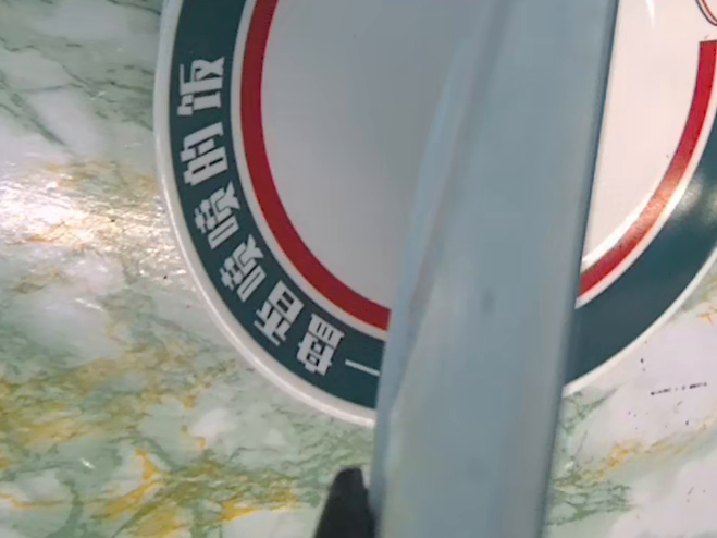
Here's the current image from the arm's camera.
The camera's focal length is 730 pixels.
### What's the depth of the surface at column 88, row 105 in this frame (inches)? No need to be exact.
7 inches.

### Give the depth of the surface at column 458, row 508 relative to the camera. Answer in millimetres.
69 millimetres.

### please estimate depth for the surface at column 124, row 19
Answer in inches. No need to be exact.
7 inches.

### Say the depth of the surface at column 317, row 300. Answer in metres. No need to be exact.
0.20 metres.

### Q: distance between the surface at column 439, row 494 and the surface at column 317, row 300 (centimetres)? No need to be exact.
13 centimetres.

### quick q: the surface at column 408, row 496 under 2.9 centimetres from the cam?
No.

